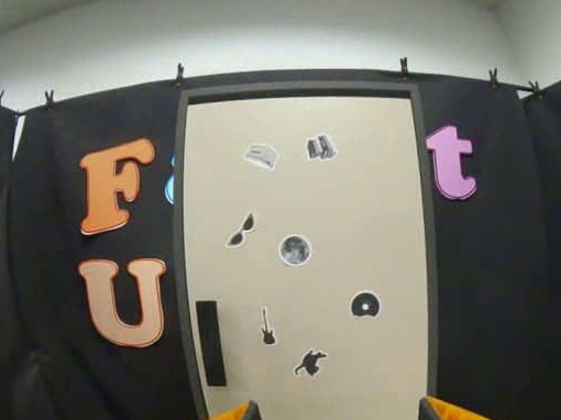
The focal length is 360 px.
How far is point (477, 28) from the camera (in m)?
1.28
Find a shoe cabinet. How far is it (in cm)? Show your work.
Pixel: (306, 286)
Endpoints: (185, 291), (436, 291)
Size in the image = 436 - 185 = 251 px
True size: about 32.0 cm
Depth = focal length * true size / size in the image = 360 * 32.0 / 251 = 45.9 cm
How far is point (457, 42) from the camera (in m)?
1.24
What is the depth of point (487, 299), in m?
1.03
